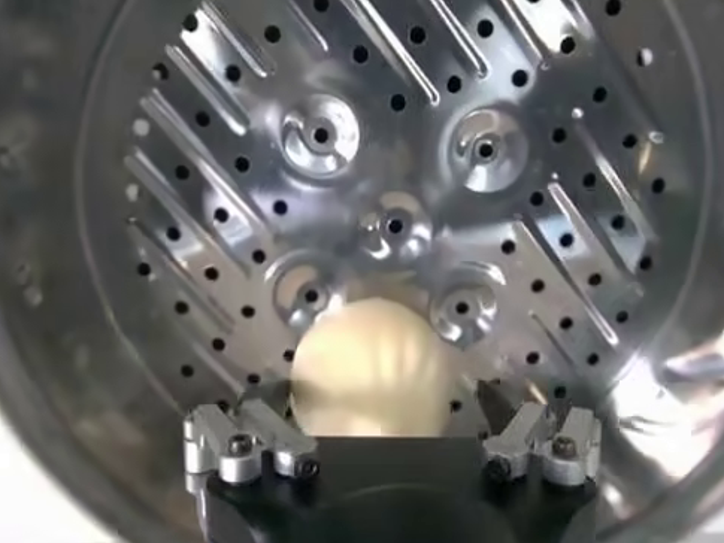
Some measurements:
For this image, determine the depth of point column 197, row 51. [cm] That's 20.8 cm.
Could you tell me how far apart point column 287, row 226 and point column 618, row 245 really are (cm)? Close to 15.3 cm.
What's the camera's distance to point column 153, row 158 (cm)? 22.0 cm from the camera.
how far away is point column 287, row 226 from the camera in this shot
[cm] About 23.0 cm from the camera.
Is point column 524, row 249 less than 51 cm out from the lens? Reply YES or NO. YES
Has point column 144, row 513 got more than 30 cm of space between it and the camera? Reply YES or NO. NO
